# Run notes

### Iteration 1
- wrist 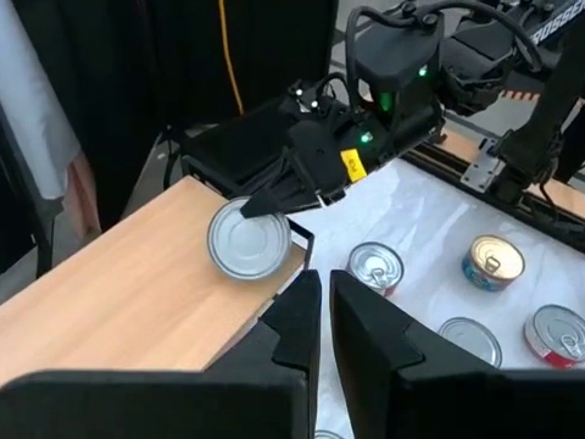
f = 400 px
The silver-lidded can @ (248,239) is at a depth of 0.406 m.
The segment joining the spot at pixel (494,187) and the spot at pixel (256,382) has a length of 0.837 m.

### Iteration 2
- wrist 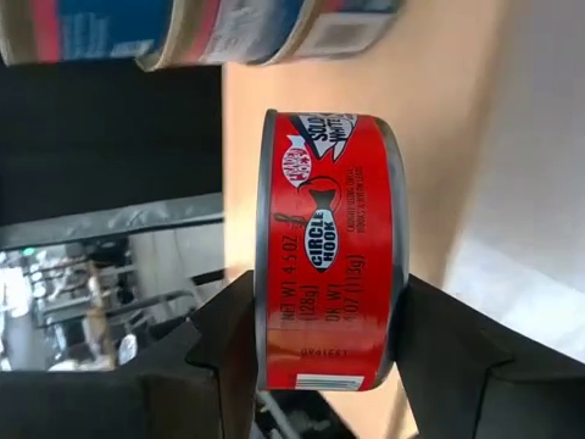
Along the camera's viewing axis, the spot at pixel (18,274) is 3.466 m out.
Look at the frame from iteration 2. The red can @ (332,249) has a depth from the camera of 0.087 m.
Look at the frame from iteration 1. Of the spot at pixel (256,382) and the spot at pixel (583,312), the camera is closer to the spot at pixel (256,382).
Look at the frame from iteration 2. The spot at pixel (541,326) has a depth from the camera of 0.133 m.
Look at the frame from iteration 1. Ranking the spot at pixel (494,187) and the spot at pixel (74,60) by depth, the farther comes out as the spot at pixel (74,60).
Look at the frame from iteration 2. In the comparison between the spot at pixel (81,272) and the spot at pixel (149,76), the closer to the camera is the spot at pixel (149,76).
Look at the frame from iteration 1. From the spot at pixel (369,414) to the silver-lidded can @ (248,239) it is 0.341 m.
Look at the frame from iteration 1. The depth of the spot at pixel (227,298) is 0.412 m.
